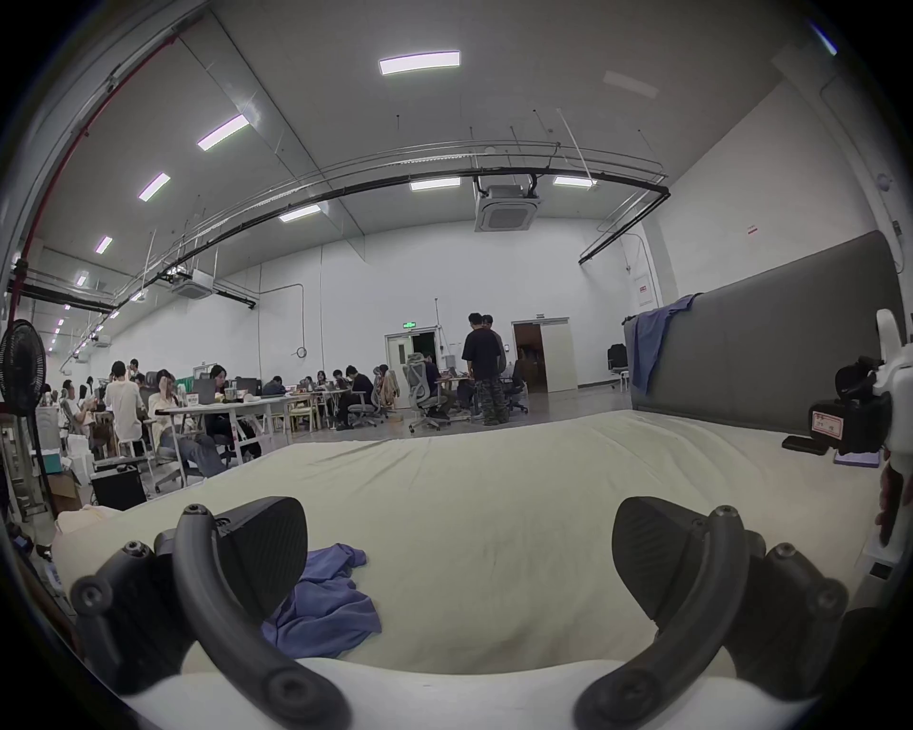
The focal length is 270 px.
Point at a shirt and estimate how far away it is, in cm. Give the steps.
Pixel: (480, 348)
Endpoints: (478, 379), (486, 329)
Size in the image = √((486 − 478)² + (379 − 329)²) = 51 px
Physical size ≈ 72.4 cm
Distance = focal length × physical size ÷ size in the image = 270 × 72.4 ÷ 51 = 383.3 cm
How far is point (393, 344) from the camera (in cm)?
737.2
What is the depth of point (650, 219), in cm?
602.0
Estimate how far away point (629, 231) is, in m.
6.689
